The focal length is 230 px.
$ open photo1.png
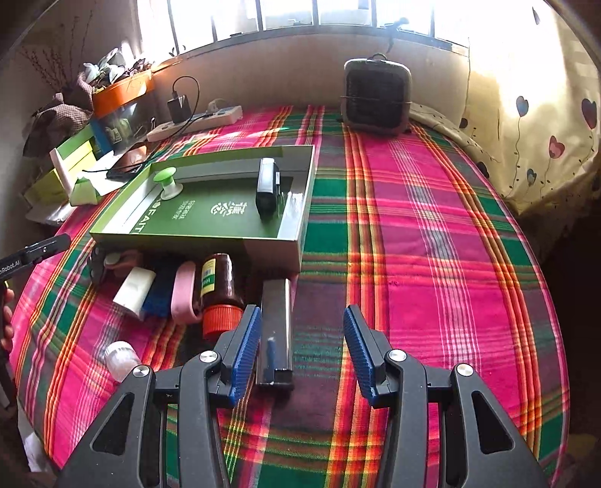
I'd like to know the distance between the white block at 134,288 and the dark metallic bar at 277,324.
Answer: Roughly 5 inches.
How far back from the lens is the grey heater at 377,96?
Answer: Roughly 12 inches.
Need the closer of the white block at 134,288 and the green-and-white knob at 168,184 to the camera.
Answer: The white block.
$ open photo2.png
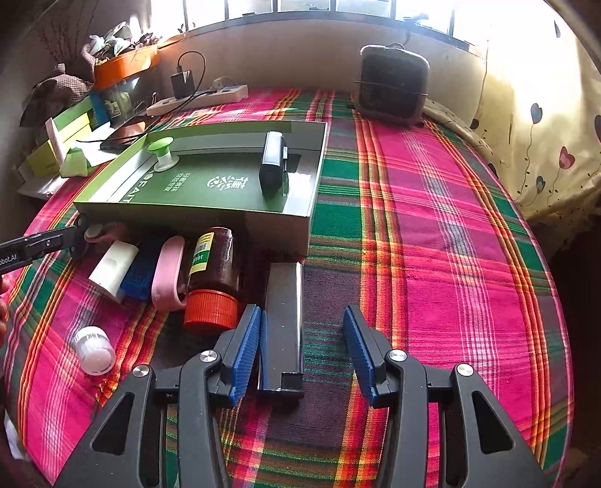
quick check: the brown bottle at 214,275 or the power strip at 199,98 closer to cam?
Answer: The brown bottle.
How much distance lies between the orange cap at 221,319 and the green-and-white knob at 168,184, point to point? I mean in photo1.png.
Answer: Roughly 9 inches.
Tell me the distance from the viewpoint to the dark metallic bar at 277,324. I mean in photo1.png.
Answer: Roughly 6 inches.
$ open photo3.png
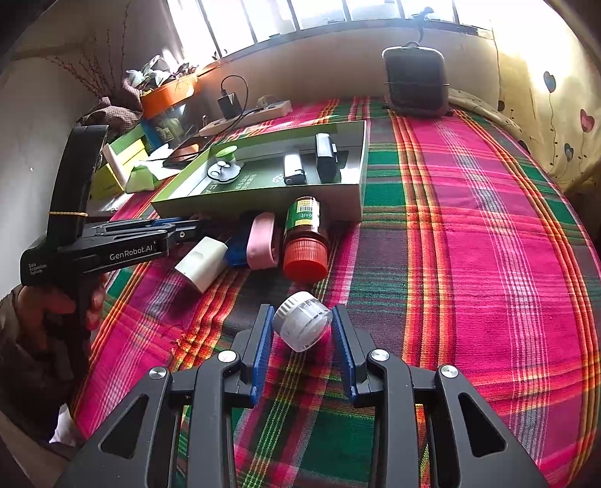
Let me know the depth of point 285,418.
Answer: Roughly 4 inches.
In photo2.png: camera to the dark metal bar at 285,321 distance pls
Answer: Roughly 4 inches.
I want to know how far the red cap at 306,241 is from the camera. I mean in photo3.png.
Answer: Roughly 6 inches.
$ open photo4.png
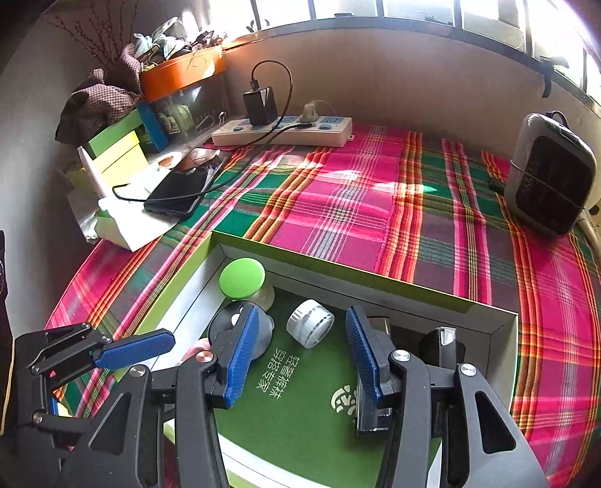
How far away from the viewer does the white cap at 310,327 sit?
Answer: Roughly 5 inches.
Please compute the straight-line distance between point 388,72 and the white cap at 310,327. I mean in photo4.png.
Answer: Roughly 17 inches.
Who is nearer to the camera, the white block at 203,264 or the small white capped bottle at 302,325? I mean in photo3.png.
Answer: The small white capped bottle.
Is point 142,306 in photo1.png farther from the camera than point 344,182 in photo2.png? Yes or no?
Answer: No.
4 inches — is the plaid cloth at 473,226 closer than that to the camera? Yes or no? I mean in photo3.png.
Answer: No.
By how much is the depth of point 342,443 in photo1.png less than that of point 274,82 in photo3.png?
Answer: 19 inches.
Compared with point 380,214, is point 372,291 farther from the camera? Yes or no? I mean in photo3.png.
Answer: No.
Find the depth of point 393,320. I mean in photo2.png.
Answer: Roughly 5 inches.
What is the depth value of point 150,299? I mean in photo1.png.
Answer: Roughly 6 inches.
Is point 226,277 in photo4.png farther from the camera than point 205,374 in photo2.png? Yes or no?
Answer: Yes.
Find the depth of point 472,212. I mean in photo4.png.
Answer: Roughly 8 inches.
